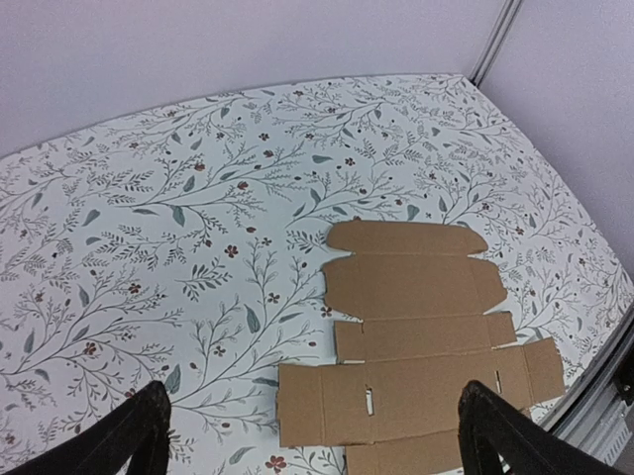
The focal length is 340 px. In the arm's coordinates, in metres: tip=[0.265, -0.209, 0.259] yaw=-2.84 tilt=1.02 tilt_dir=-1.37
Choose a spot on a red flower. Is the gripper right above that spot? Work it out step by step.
Red flower: at (275, 462)
Where the gripper would land: (271, 421)
Offset right in the picture ≈ 0.005 m
Offset up in the picture ≈ -0.044 m
Picture right, in the arm's axes = (cos(yaw), sin(yaw)) = (cos(-2.84), sin(-2.84)) = (-0.955, -0.297)
Picture up, in the arm's axes = (-sin(yaw), cos(yaw)) = (0.297, -0.955)
Move = offset right × picture right + offset up × picture up = 0.005 × (-0.955, -0.297) + (-0.044) × (0.297, -0.955) = (-0.018, 0.041) m
Goal = tip + move = (0.265, -0.209) + (-0.018, 0.041) = (0.247, -0.168) m
Length of the move = √((-0.018)² + 0.041²) = 0.045 m
Lined up (within 0.02 m)? 0.045 ≥ 0.02, so no
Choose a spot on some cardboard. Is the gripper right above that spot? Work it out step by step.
Cardboard: at (421, 296)
Where the gripper would land: (271, 421)
Offset right in the picture ≈ 0.180 m
Offset up in the picture ≈ 0.151 m
Picture right, in the arm's axes = (cos(yaw), sin(yaw)) = (cos(-2.84), sin(-2.84)) = (-0.955, -0.297)
Picture up, in the arm's axes = (-sin(yaw), cos(yaw)) = (0.297, -0.955)
Move = offset right × picture right + offset up × picture up = 0.180 × (-0.955, -0.297) + 0.151 × (0.297, -0.955) = (-0.127, -0.198) m
Goal = tip + move = (0.265, -0.209) + (-0.127, -0.198) = (0.138, -0.407) m
Length of the move = √((-0.127)² + (-0.198)²) = 0.235 m
Lined up (within 0.02 m)? 0.235 ≥ 0.02, so no
